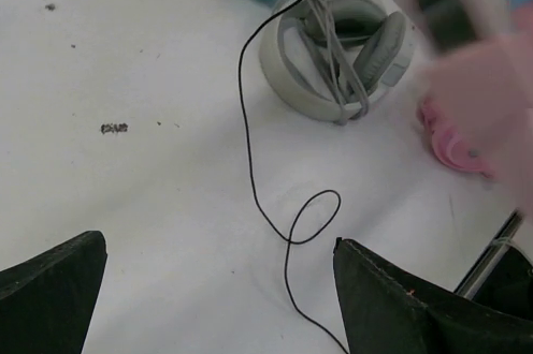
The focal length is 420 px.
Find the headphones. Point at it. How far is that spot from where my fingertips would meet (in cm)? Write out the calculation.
Where the fingertips would meet: pixel (217, 245), depth ≈ 14.9 cm
Headphones: pixel (337, 23), depth ≈ 55.3 cm
Forward = object depth - fingertip depth = 55.3 - 14.9 = 40.4 cm
Right of the fingertips ≈ 14.3 cm
Down from the fingertips ≈ -24.7 cm
Straight-line distance = √(forward² + right² + down²) = √(40.4² + 14.3² + (-24.7)²) = 49.5 cm
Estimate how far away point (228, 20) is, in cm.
56.4
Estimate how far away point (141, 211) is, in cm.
42.0
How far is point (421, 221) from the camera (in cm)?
54.4
